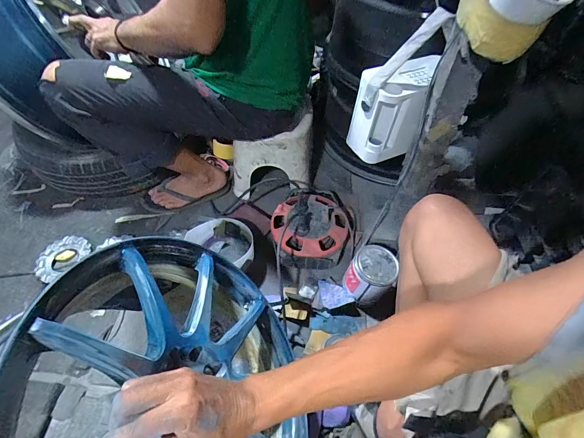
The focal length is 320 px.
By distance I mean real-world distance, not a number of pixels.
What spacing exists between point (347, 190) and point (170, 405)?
0.83m

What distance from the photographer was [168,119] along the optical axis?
2.339ft

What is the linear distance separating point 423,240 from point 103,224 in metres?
0.86

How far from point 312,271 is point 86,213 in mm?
688

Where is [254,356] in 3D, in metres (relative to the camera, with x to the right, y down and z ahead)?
(-0.069, 0.256, 0.586)

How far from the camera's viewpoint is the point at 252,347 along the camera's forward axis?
1.949ft

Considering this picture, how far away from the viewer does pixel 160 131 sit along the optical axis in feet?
2.43

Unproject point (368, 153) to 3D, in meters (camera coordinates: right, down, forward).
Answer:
(0.157, -0.134, 0.644)

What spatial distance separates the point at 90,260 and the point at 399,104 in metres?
0.53

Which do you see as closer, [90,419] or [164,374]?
[164,374]

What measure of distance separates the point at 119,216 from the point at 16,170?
0.41 metres

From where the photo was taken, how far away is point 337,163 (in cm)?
103.1

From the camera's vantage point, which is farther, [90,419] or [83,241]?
[83,241]

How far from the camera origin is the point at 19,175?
3.330 feet

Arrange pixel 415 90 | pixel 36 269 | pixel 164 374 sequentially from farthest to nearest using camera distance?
pixel 36 269 > pixel 415 90 > pixel 164 374

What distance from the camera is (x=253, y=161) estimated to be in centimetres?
86.6

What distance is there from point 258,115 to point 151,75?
9.06 inches

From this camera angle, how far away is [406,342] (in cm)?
33.3

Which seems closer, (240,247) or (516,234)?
(516,234)

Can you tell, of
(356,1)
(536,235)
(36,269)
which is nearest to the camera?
(536,235)

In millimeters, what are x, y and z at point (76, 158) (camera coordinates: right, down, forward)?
(-569, -161, 844)

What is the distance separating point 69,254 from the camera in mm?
855

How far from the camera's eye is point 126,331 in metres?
0.74
